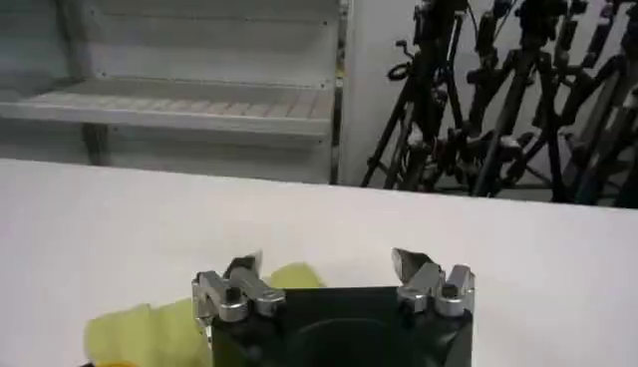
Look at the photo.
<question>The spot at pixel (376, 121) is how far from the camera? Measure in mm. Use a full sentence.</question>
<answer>The distance between the lens and the spot at pixel (376, 121) is 1266 mm.</answer>
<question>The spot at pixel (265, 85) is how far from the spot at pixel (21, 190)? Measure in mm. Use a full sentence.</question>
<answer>distance from the spot at pixel (21, 190) to the spot at pixel (265, 85) is roughly 879 mm</answer>
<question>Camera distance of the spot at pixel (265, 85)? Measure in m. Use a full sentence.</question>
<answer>The spot at pixel (265, 85) lies at roughly 1.144 m from the camera.</answer>
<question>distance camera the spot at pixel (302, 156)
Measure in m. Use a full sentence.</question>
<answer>The distance from the camera to the spot at pixel (302, 156) is 1.217 m.</answer>
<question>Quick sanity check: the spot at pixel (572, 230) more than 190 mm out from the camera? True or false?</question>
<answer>True</answer>
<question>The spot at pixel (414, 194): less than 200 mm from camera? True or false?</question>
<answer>False</answer>
